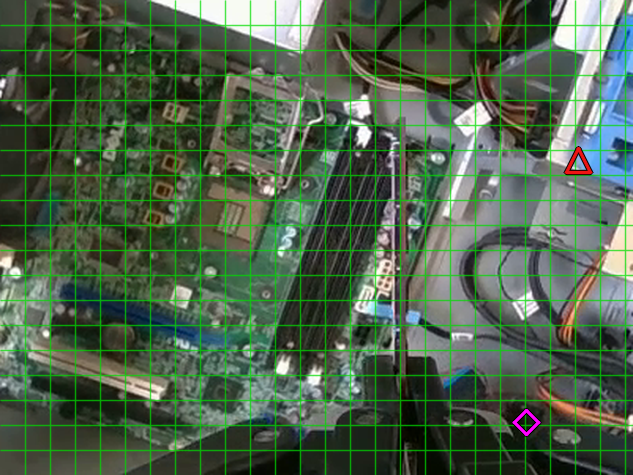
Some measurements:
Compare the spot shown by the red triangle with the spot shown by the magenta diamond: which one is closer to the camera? spot shown by the red triangle
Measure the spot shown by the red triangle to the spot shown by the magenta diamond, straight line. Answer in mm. 204
